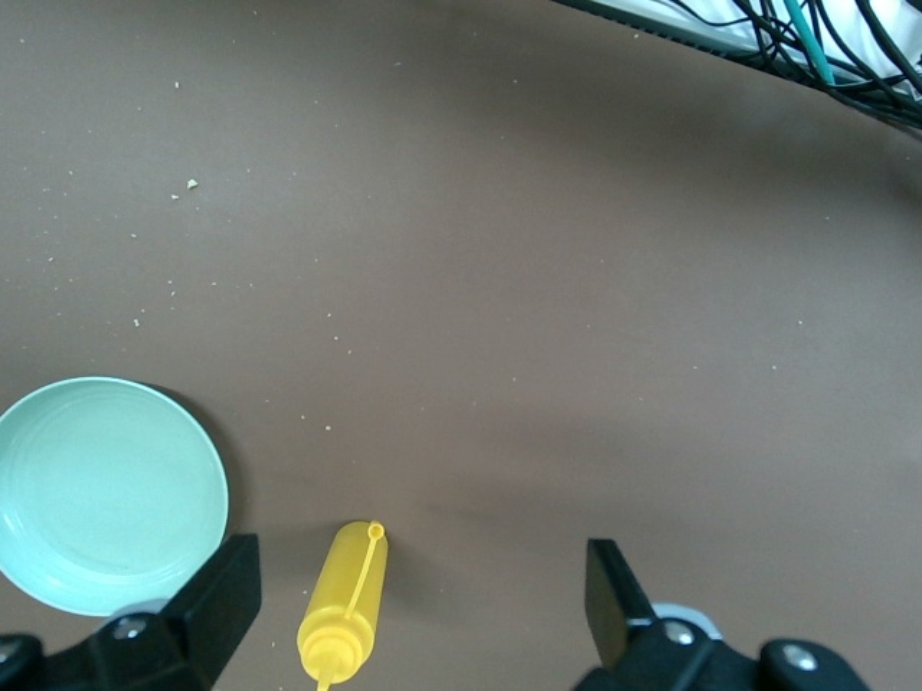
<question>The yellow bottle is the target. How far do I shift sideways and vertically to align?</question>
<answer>left: 6.4 cm, down: 12.7 cm</answer>
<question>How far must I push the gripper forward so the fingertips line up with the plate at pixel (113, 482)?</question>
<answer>29.3 cm</answer>
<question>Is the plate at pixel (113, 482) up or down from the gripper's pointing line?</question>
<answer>down</answer>
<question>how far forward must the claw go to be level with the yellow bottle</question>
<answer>16.6 cm</answer>
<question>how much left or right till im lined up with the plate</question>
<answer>left: 28.1 cm</answer>
